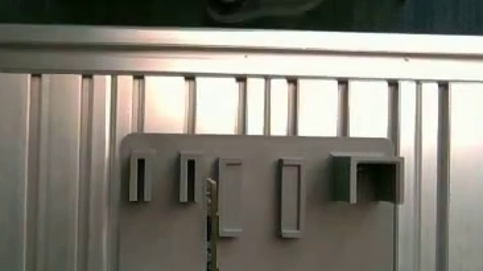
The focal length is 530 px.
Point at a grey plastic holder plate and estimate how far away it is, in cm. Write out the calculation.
Position in the image: (294, 237)
Edge pixels: (120, 260), (392, 267)
Apparent span = sqrt((392 - 120)**2 + (267 - 260)**2) = 272 px
True span ~ 20.6 cm
Distance = focal length * true span / apparent span = 530 * 20.6 / 272 = 40.1 cm
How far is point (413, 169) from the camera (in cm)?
40.3
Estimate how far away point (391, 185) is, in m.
0.370
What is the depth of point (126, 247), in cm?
39.4
